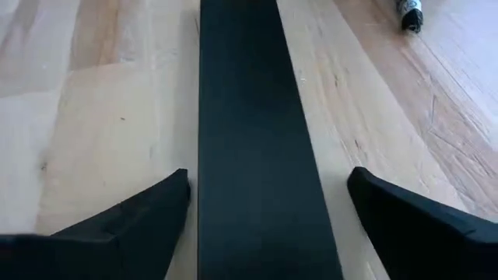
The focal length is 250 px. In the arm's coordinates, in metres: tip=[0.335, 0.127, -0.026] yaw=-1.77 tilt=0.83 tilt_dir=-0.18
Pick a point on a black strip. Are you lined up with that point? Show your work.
Black strip: pixel (261, 155)
Spot straight below the gripper: (274, 183)
Error right in the image ≈ -0.005 m
Error up in the image ≈ 0.005 m
Image right, in the arm's axes = (cos(yaw), sin(yaw)) = (cos(-1.77), sin(-1.77)) = (-0.198, -0.980)
Image up, in the arm's axes = (-sin(yaw), cos(yaw)) = (0.980, -0.198)
Move = error right · image right + error up · image up = -0.005 · (-0.198, -0.980) + 0.005 · (0.980, -0.198) = (0.006, 0.004) m
Goal = tip + move = (0.335, 0.127) + (0.006, 0.004) = (0.341, 0.131) m
Length of the move = √(0.006² + 0.004²) = 0.007 m
Lined up (within 0.02 m)? 0.007 < 0.02, so yes
